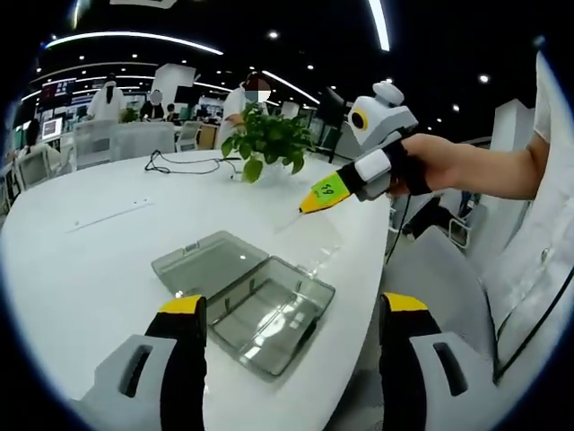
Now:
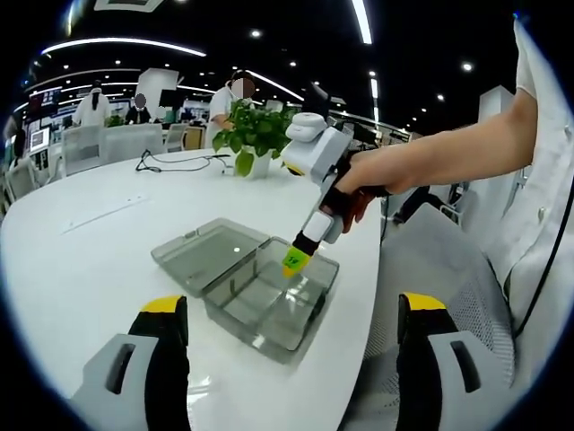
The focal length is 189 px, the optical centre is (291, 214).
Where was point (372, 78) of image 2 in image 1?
hidden
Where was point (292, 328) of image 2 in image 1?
[282, 348]
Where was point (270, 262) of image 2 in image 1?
[267, 281]
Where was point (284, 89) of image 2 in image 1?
[301, 91]
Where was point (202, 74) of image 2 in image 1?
[219, 72]
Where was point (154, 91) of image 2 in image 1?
[170, 86]
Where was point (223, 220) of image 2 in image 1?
[225, 234]
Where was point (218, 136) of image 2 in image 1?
[228, 140]
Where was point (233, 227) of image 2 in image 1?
[234, 241]
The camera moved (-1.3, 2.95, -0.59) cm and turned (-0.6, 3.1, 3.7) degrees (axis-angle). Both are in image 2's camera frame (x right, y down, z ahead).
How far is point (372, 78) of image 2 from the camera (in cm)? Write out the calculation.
Same point in image 1: hidden, so can't triangulate
Depth by eye ≈ 326.4 cm
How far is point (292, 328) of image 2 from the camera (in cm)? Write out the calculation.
Same point in image 1: (282, 348)
Lens distortion: too large to triangulate
Depth by eye ≈ 20.1 cm
